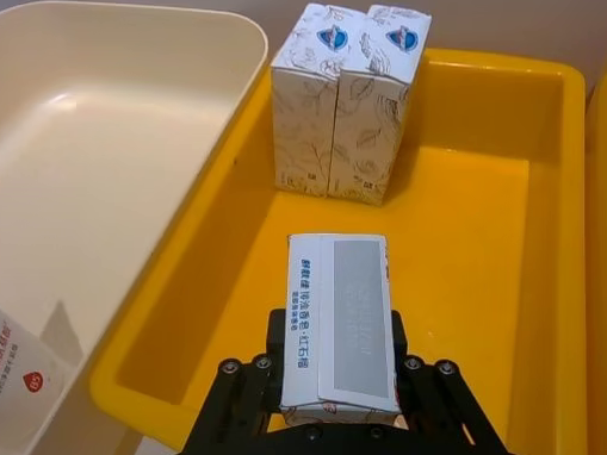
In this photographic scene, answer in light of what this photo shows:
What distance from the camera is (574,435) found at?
6.01 inches

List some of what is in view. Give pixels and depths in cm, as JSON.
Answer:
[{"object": "small yellow tub", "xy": [484, 63], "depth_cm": 27.1}, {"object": "cream-white speckled carton", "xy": [336, 318], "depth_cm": 14.9}]

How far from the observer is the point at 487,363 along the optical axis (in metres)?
0.237

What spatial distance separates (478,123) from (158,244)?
0.211 meters

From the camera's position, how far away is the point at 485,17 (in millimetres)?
267

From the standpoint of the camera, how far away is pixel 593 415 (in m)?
0.155

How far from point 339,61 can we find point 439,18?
0.085m

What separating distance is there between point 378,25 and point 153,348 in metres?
0.194

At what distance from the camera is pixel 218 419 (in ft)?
0.430

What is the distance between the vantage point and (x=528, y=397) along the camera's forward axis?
0.196m

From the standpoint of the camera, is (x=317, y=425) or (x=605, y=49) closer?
(x=317, y=425)

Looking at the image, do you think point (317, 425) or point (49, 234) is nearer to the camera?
point (317, 425)

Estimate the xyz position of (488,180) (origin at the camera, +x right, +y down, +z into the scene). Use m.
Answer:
(0.120, -0.031, 0.304)

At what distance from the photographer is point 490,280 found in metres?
0.264

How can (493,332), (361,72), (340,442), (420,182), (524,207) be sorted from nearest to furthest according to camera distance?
(340,442) < (361,72) < (493,332) < (524,207) < (420,182)

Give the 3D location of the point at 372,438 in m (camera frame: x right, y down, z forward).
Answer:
(0.018, 0.054, 0.118)

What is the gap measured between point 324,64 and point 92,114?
0.825 ft

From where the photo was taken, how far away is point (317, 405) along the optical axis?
0.458 feet
